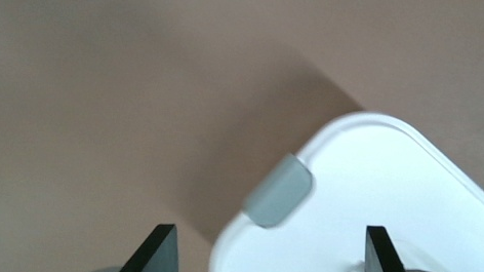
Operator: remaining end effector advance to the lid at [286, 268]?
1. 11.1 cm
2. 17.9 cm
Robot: 2. 17.9 cm
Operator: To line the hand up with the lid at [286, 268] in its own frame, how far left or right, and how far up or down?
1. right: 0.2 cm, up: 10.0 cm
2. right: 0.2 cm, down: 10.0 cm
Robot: 2. right: 0.2 cm, down: 10.0 cm
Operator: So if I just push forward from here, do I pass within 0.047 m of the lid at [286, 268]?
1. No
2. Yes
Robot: 1. No
